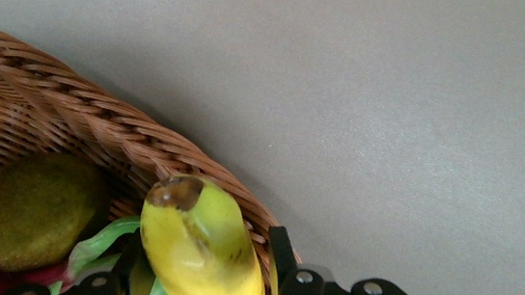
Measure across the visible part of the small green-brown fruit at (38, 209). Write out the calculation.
Real size ≈ 5.6 cm
Edges: (10, 165), (67, 255)
Size in pixels = √((67 − 10)² + (255 − 165)²) = 107 px
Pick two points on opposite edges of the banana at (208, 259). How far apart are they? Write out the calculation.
Real size ≈ 3.6 cm
Edges: (159, 278), (252, 244)
Size in pixels = √((252 − 159)² + (278 − 244)²) = 99 px
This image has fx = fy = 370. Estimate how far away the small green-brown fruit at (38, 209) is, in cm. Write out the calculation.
Distance from the camera = focal length × real size ÷ size in pixels = 370 × 5.6 ÷ 107 = 19.4 cm
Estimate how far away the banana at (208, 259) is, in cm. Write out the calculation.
Distance from the camera = focal length × real size ÷ size in pixels = 370 × 3.6 ÷ 99 = 13.5 cm
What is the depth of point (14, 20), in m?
0.243
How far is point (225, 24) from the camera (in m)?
0.234
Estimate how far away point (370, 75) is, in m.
0.229
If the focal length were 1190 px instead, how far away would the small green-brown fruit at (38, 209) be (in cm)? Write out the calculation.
Distance from the camera = focal length × real size ÷ size in pixels = 1190 × 5.6 ÷ 107 = 62.3 cm
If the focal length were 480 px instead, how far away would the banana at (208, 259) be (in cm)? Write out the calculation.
Distance from the camera = focal length × real size ÷ size in pixels = 480 × 3.6 ÷ 99 = 17.5 cm
